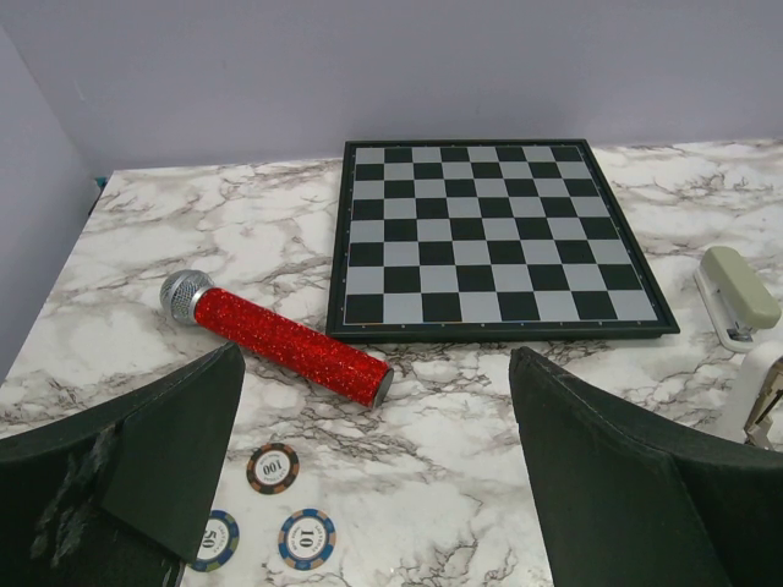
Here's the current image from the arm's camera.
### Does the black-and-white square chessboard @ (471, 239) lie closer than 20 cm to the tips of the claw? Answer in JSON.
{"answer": false}

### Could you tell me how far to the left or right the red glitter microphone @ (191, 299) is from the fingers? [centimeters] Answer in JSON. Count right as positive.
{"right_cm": -17.5}

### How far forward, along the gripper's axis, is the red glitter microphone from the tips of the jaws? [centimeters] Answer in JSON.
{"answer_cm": 19.3}

